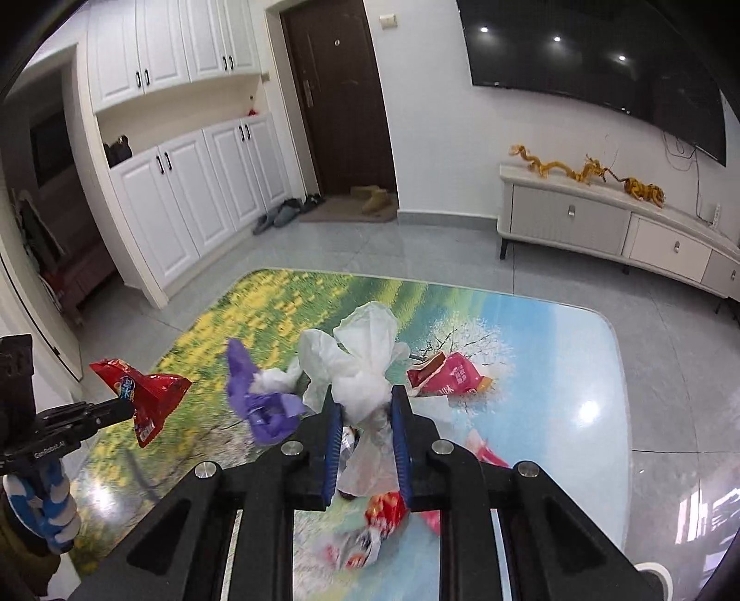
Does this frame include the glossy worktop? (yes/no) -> yes
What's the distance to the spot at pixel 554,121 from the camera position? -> 84.9 centimetres
